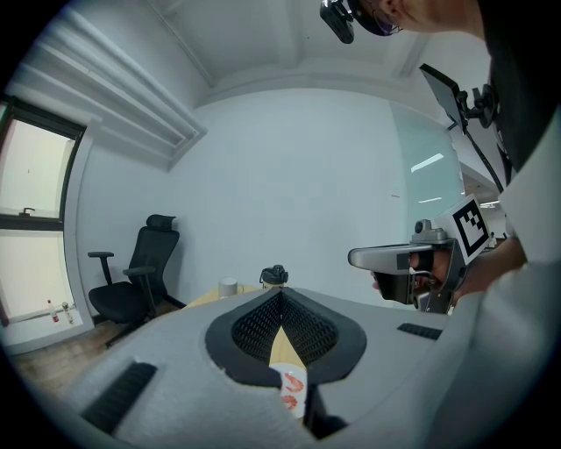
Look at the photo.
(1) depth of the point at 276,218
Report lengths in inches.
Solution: Close to 40.5 inches.
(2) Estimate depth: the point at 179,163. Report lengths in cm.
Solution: The point at 179,163 sits about 124.9 centimeters away.
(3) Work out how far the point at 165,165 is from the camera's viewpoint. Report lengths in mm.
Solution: About 1222 millimeters.
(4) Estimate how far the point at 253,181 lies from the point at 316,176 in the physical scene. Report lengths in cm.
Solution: It comes to 50.9 centimeters.
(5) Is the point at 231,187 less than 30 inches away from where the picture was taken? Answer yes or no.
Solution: no
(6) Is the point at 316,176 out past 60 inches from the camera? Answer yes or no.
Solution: no
